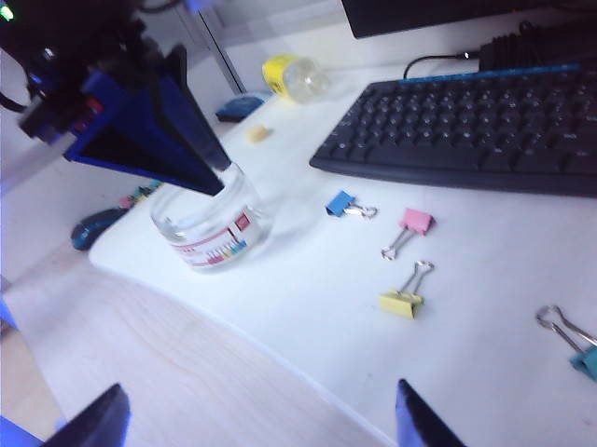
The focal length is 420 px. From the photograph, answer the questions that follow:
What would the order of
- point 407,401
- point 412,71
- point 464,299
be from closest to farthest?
1. point 407,401
2. point 464,299
3. point 412,71

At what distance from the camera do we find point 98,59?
201 mm

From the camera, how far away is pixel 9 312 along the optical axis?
0.65 meters

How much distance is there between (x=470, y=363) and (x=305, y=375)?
104mm

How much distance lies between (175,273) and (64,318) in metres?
0.24

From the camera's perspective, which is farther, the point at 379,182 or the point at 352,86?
the point at 352,86

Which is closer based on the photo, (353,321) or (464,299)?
(464,299)

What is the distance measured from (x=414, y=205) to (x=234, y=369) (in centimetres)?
21.9

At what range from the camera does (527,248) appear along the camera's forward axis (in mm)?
283

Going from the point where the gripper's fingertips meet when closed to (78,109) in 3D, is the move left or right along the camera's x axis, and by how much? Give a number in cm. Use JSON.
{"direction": "left", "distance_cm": 9.4}

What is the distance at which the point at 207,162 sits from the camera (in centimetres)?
28.0

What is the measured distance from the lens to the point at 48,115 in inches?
7.01

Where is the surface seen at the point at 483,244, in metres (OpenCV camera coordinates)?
(0.127, 0.016, 0.301)

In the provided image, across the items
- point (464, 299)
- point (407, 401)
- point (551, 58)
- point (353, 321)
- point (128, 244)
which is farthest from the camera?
point (128, 244)

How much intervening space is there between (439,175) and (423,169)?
1.7 centimetres

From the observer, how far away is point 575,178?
0.29 meters

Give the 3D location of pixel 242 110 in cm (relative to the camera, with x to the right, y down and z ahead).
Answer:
(-12.5, -22.7, 86.0)

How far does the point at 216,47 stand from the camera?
0.89 meters

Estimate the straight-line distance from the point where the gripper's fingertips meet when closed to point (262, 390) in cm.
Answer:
28.4

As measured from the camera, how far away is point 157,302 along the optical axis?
520 mm

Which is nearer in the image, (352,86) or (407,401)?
(407,401)

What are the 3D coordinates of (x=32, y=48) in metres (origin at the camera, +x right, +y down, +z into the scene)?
(-0.136, -0.087, 0.212)

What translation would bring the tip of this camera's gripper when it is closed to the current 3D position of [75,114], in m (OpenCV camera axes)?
(-0.095, -0.086, 0.098)

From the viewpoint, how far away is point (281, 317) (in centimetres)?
33.0

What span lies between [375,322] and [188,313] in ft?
0.86

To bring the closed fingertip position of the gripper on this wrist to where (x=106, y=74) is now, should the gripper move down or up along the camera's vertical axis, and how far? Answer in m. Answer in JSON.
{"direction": "up", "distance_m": 0.105}

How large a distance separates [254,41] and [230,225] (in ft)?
1.80
